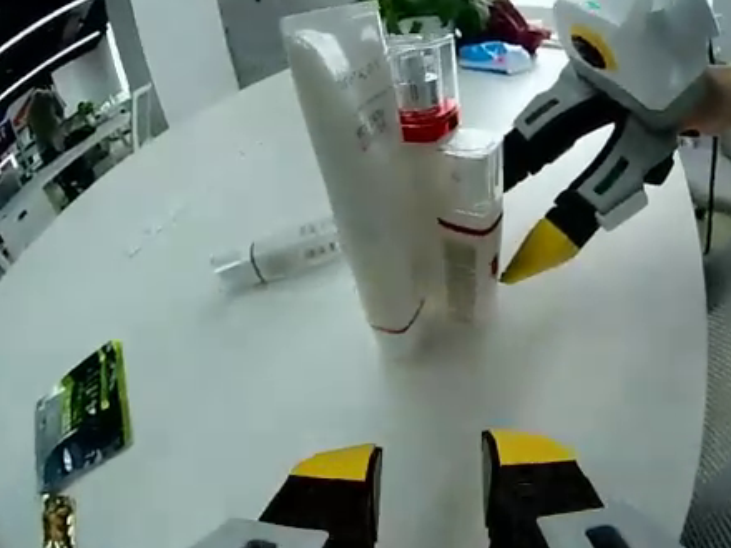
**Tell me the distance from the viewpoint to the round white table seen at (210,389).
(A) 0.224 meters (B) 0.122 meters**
(A)

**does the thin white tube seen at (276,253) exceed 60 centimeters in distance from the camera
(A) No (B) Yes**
(A)

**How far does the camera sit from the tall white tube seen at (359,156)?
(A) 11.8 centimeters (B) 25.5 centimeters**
(A)

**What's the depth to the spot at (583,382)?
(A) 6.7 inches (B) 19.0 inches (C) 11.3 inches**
(A)

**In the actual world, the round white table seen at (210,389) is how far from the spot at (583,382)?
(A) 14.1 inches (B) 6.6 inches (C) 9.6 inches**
(C)

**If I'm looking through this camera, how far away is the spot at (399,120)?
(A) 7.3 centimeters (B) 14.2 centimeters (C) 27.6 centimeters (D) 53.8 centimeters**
(B)

